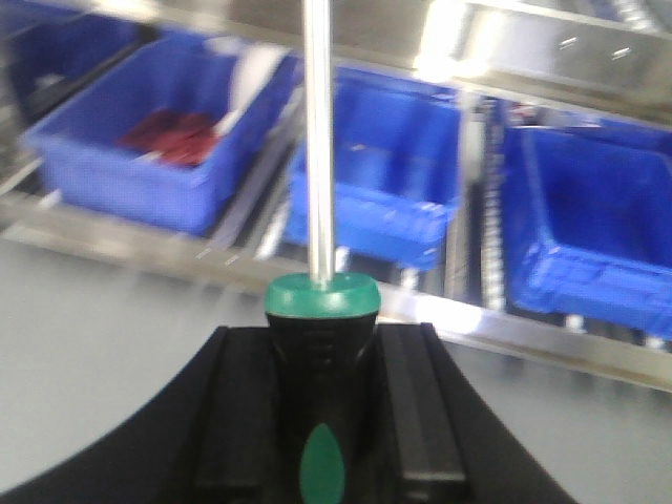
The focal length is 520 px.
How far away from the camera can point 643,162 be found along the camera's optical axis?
109.9 cm

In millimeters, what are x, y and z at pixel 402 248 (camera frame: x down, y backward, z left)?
(38, -1013, -156)

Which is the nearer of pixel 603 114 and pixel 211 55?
pixel 603 114

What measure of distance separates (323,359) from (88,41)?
4.626 ft

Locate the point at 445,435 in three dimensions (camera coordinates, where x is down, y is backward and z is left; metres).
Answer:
(0.032, -0.081, -0.019)

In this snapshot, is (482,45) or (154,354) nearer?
(482,45)

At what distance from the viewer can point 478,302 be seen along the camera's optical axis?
1003 mm

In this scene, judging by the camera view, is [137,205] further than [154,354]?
No

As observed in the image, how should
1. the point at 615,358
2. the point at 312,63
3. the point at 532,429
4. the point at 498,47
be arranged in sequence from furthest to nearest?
1. the point at 532,429
2. the point at 615,358
3. the point at 498,47
4. the point at 312,63

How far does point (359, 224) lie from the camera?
99.7cm

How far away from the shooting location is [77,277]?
132.5 centimetres

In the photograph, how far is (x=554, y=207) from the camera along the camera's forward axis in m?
1.145

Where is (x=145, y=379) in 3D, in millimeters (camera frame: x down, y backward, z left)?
(337, -1164, 398)

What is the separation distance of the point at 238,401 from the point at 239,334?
2.0 cm

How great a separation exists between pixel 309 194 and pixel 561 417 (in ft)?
4.317

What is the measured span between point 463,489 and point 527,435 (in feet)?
4.136

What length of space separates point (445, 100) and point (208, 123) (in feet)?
1.928

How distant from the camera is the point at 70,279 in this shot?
132.1 centimetres

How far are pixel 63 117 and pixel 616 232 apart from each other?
3.779 ft

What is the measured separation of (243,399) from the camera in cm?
9.1

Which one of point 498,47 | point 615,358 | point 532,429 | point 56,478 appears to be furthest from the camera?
point 532,429

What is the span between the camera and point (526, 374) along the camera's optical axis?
1.279 metres

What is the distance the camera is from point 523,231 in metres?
1.012
